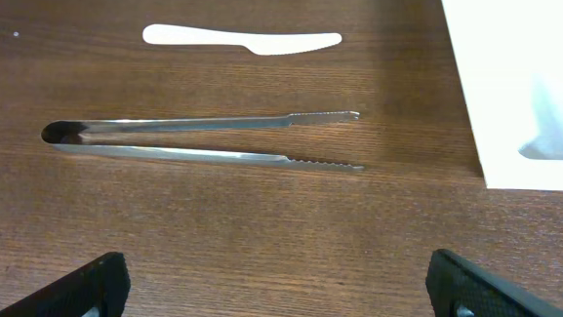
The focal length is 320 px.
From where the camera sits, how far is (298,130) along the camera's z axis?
22.6 centimetres

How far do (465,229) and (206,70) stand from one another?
0.22 m

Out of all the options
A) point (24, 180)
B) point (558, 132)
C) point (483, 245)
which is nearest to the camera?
point (483, 245)

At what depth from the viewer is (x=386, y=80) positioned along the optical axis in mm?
238

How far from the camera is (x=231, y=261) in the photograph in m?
0.19

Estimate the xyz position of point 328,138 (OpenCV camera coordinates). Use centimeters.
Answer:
(3.3, -1.4, 22.1)

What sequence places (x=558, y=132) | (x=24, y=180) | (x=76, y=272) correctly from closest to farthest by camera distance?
(x=76, y=272)
(x=558, y=132)
(x=24, y=180)

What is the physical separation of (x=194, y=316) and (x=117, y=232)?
7.6 centimetres

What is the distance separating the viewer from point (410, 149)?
0.694 feet

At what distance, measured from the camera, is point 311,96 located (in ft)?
0.78

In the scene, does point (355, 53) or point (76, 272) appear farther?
point (355, 53)

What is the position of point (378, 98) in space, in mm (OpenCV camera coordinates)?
(71, -44, 232)

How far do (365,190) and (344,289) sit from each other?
2.40 inches

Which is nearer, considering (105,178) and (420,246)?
(420,246)

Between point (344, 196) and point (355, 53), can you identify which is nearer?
point (344, 196)

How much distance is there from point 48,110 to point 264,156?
0.623 ft

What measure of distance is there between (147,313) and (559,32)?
0.35 m

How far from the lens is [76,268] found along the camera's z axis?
19.8 cm

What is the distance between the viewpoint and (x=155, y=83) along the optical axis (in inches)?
10.24

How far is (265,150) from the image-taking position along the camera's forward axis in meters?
0.22

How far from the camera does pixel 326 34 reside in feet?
0.87

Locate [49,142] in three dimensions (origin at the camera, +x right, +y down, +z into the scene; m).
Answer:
(-0.180, -0.012, 0.242)

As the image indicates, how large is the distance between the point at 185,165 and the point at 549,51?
0.913ft
